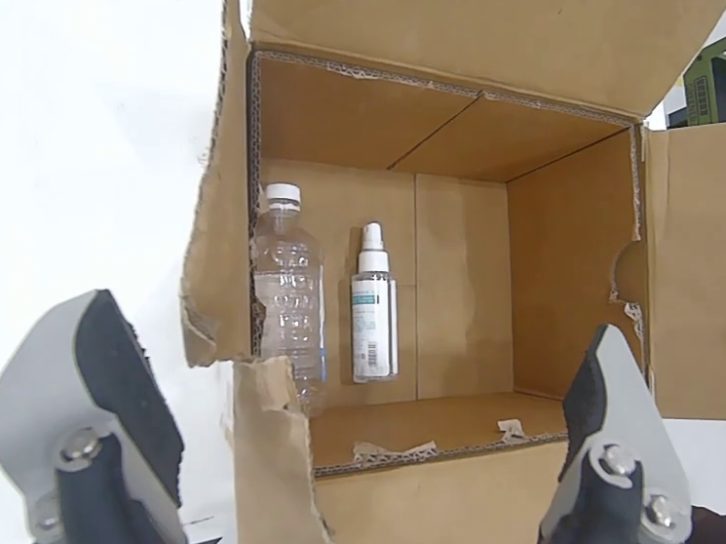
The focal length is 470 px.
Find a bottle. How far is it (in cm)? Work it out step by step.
Location: (375, 335)
Edges: (371, 222), (376, 380)
Size in the image = √((376 − 371)² + (380 − 222)²) = 158 px
Actual size ≈ 13.9 cm
Depth = focal length × actual size / size in the image = 470 × 13.9 / 158 = 41.3 cm
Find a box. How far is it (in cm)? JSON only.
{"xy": [476, 11], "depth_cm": 25.9}
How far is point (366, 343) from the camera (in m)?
0.401
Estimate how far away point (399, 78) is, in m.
0.288
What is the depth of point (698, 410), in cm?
35.4
